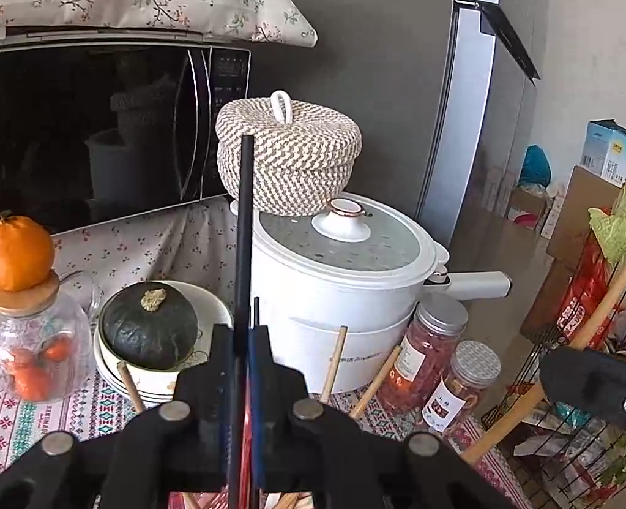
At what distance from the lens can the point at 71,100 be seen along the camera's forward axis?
338mm

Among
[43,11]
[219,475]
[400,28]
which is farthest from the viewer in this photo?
[400,28]

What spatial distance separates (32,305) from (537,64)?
1.25m

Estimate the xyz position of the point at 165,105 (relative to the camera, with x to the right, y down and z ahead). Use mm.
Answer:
(-190, -199, 445)

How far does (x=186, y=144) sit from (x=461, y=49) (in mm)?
439

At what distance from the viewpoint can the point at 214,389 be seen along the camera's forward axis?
0.268 feet

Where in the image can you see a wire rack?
(579, 475)

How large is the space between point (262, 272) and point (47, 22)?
0.35 m

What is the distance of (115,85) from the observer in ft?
1.23

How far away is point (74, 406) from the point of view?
1.052 ft

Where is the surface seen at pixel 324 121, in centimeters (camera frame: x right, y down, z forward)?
(1.6, -15.4, 42.1)

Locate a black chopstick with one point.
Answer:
[244, 248]

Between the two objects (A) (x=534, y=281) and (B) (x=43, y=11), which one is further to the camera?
(A) (x=534, y=281)

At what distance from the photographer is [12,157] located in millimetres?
308

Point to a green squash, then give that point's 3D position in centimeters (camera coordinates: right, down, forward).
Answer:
[149, 325], at (-15.5, 7.0, 33.3)

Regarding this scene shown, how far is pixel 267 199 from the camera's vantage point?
396 mm

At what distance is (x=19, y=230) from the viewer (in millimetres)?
266

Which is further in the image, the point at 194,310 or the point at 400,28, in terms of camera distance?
the point at 400,28

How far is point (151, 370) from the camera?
314mm

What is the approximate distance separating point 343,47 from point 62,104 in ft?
1.56

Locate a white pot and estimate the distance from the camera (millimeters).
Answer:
(336, 285), 335 millimeters
